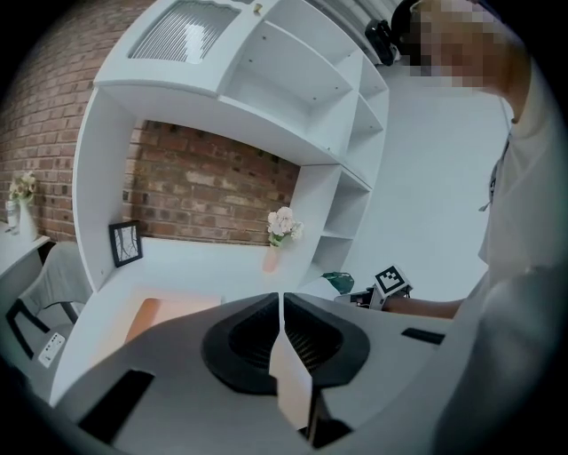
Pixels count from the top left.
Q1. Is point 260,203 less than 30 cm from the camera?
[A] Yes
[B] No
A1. [B] No

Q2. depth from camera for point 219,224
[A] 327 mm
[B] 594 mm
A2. [B] 594 mm

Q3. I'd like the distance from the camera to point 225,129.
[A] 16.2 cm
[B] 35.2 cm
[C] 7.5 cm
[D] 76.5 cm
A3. [B] 35.2 cm

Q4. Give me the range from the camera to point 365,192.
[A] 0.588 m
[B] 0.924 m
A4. [A] 0.588 m

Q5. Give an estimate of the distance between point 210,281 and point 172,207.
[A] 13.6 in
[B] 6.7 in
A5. [A] 13.6 in

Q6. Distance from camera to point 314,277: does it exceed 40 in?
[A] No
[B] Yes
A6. [A] No

